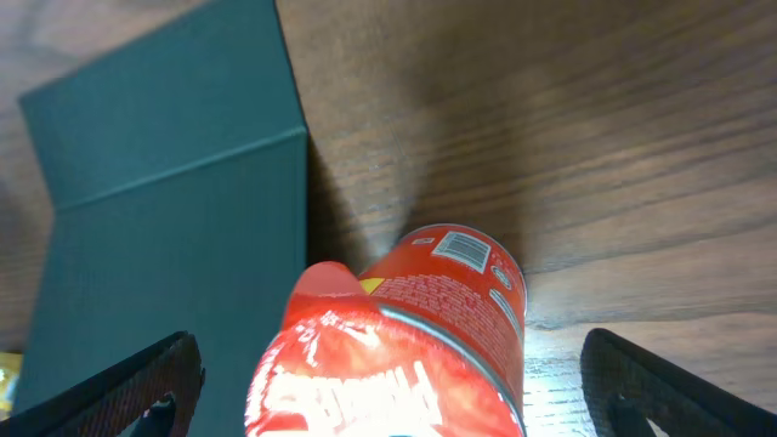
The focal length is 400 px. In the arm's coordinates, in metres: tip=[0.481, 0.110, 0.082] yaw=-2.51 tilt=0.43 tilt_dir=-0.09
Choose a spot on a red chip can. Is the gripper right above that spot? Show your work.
Red chip can: pixel (392, 362)
Spot straight below the gripper: (384, 361)
Gap right in the image ≈ 0.004 m
Gap up in the image ≈ 0.002 m
Image right, in the arm's axes = (cos(yaw), sin(yaw)) = (cos(-2.51), sin(-2.51)) = (-0.807, -0.590)
Image up, in the arm's axes = (-sin(yaw), cos(yaw)) = (0.590, -0.807)
Move = gap right · image right + gap up · image up = 0.004 · (-0.807, -0.590) + 0.002 · (0.590, -0.807) = (-0.002, -0.004) m
New position = tip + move = (0.481, 0.110) + (-0.002, -0.004) = (0.479, 0.106) m
Length of the move = √((-0.002)² + (-0.004)²) = 0.004 m
Lined up (within 0.02 m)? 0.004 < 0.02, so yes
